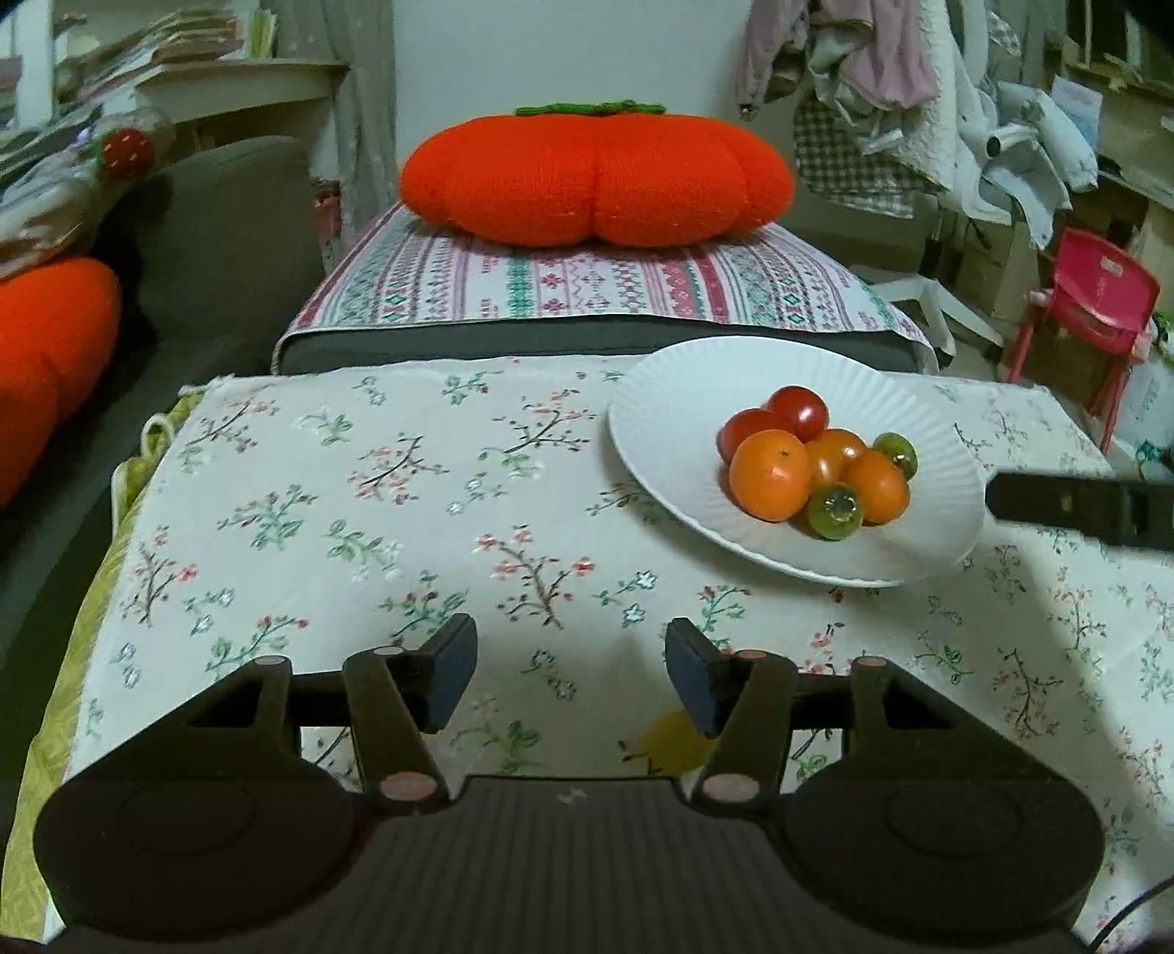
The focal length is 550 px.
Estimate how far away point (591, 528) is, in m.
0.270
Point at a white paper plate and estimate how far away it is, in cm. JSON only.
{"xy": [661, 412], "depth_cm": 30.0}
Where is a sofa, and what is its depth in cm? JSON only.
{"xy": [213, 235], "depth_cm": 35.7}
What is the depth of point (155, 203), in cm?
31.5
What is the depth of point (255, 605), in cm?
22.6
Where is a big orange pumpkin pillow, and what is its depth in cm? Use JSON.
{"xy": [596, 179], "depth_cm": 35.1}
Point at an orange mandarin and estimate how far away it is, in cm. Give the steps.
Pixel: (772, 475)
Endpoints: (757, 518), (786, 431)
Size in the image = √((786 − 757)² + (518 − 431)²) = 92 px
Real size ≈ 4.3 cm
Distance = focal length × real size / size in the image = 550 × 4.3 / 92 = 25.7 cm
